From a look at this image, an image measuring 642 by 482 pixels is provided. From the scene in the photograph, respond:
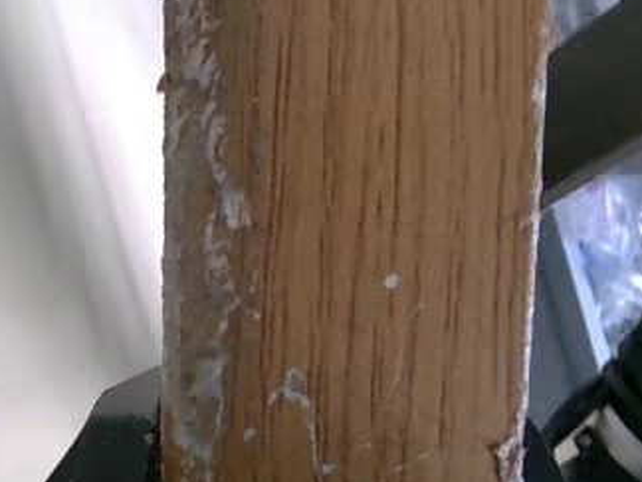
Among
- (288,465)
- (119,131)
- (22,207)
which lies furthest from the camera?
(119,131)

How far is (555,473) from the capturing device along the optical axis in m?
0.08

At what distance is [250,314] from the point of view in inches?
2.46

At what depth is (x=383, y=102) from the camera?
0.07 meters

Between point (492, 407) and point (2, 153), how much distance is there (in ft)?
0.68

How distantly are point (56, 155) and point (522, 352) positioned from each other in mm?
237

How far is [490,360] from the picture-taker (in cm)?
6.4

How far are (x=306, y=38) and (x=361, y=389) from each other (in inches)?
1.11

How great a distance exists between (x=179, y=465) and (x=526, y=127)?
0.04m

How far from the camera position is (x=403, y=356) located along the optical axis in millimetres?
63

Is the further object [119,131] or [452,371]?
[119,131]

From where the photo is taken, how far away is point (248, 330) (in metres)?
0.06

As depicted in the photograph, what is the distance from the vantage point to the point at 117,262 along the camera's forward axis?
0.971 feet

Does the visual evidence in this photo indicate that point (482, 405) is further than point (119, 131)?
No

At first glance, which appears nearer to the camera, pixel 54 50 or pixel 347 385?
pixel 347 385

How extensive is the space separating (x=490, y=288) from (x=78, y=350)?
7.80 inches

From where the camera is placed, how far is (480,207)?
6.5 cm

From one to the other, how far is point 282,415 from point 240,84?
27 mm

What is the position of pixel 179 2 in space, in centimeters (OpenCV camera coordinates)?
(-1.2, -2.0, 6.7)

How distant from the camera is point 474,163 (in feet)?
0.21

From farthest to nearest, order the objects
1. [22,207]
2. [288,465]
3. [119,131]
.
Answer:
1. [119,131]
2. [22,207]
3. [288,465]

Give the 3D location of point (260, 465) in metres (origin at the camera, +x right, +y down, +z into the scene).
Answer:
(-0.005, 0.018, 0.061)

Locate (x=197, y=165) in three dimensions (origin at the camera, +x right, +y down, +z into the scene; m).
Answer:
(-0.010, -0.006, 0.065)
